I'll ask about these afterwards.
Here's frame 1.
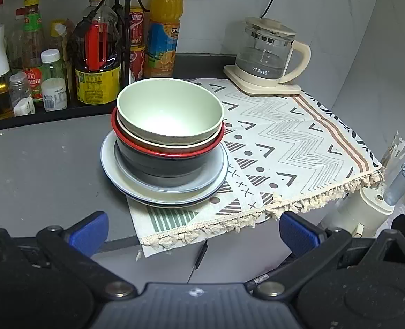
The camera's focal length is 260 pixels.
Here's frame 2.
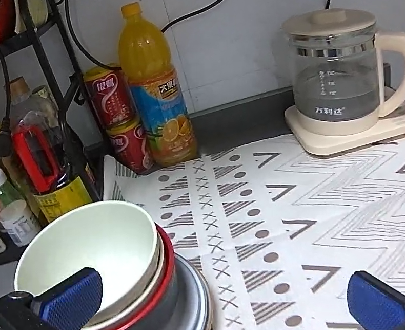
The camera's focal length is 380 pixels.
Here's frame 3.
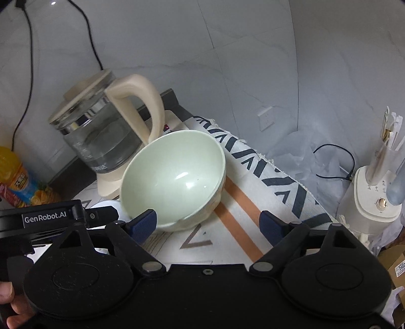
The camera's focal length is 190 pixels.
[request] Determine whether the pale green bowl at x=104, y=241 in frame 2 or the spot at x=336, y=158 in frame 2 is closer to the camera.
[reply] Should be the pale green bowl at x=104, y=241 in frame 2.
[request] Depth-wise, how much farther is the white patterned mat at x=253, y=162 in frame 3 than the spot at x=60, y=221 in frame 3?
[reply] Just about 19.6cm.
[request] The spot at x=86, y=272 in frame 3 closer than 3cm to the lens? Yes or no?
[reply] No
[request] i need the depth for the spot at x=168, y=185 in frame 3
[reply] Maybe 31.4cm.
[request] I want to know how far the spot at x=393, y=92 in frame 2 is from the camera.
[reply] The depth is 61.1cm.
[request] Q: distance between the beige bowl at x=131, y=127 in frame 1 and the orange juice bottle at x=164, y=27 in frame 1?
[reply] About 38.8cm apart.
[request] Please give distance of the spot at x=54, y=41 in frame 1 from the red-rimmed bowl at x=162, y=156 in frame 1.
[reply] I get 37.4cm.
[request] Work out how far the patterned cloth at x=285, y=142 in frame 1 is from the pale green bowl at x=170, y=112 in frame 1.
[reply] approx 29.0cm
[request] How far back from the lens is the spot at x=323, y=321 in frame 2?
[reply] Approximately 36.8cm.
